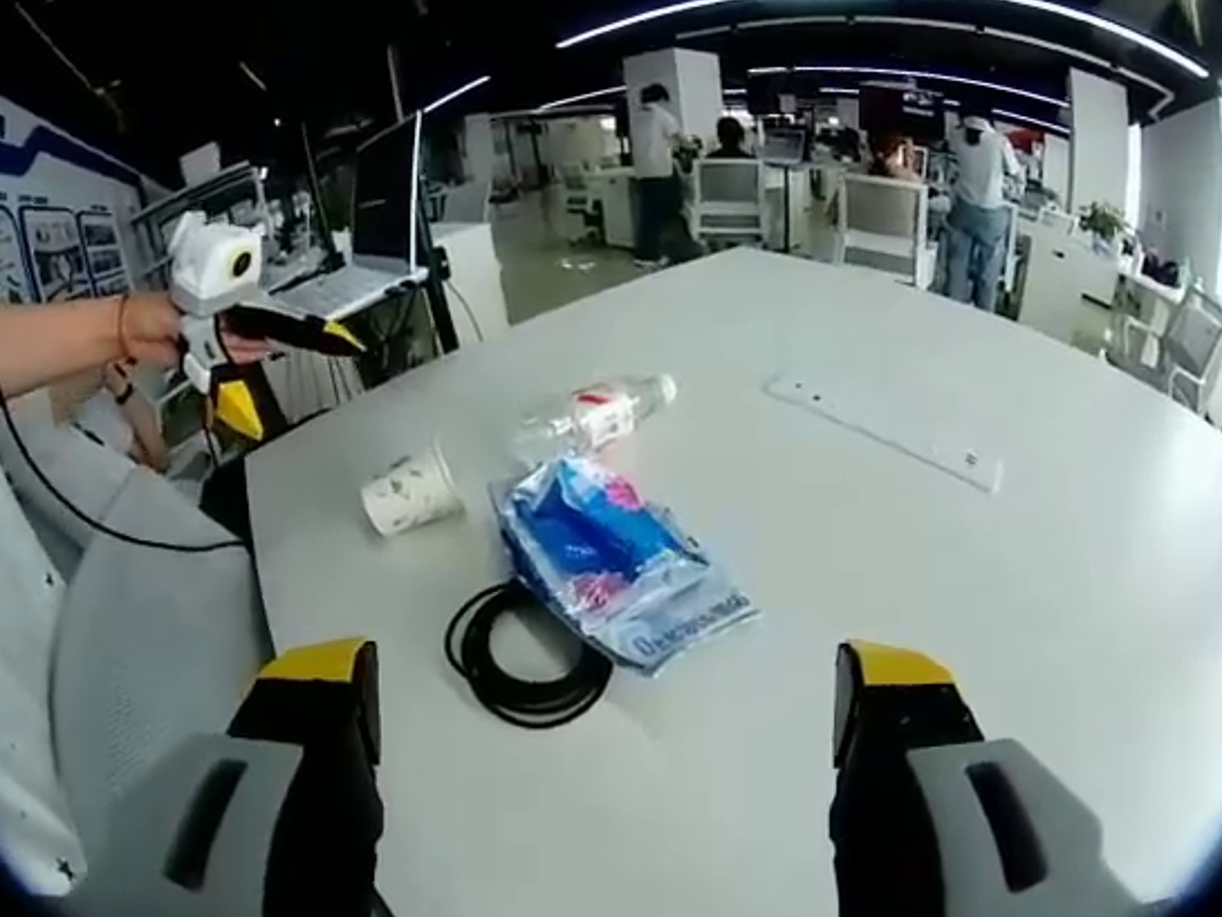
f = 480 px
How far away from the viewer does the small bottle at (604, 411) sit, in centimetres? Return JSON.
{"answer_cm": 45.0}
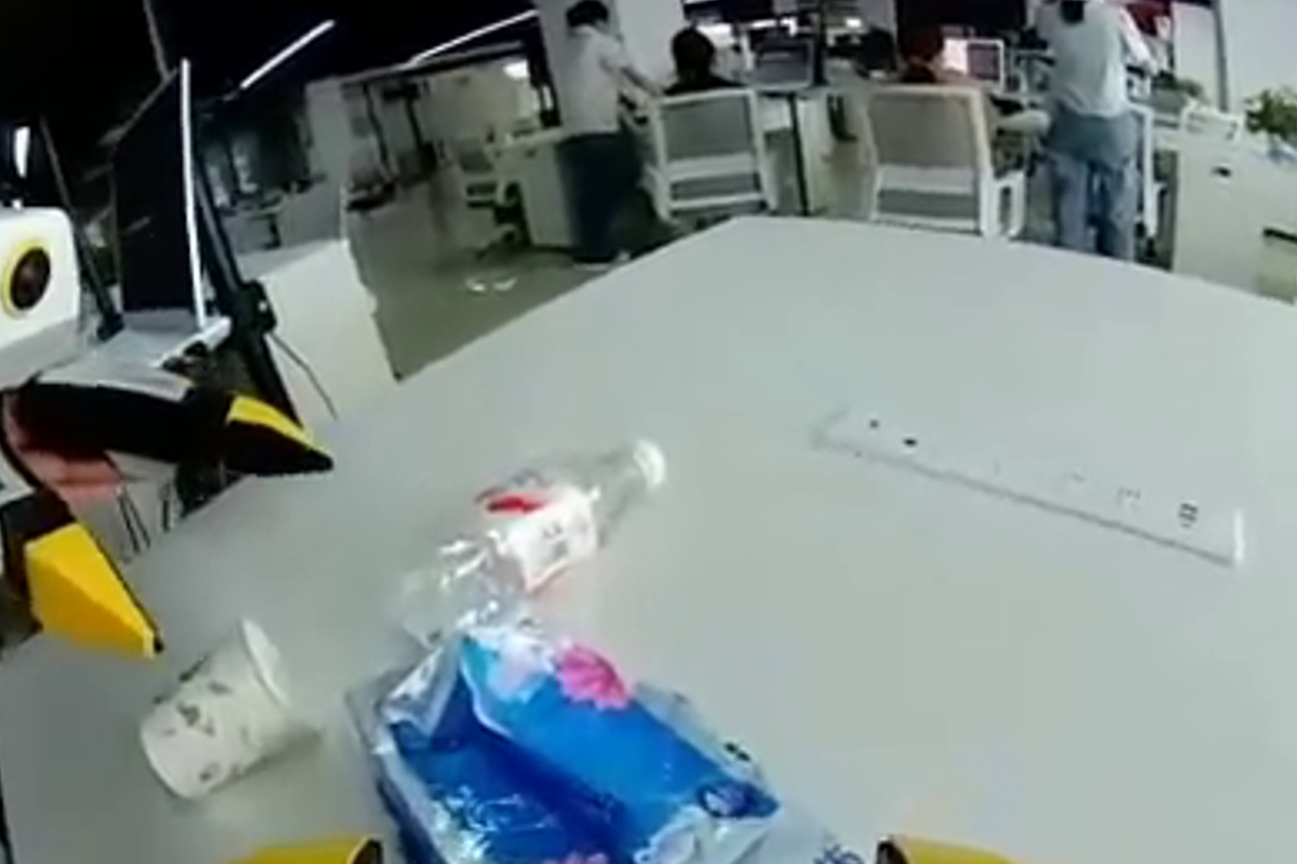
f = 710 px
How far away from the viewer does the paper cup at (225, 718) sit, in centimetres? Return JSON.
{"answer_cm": 28.3}
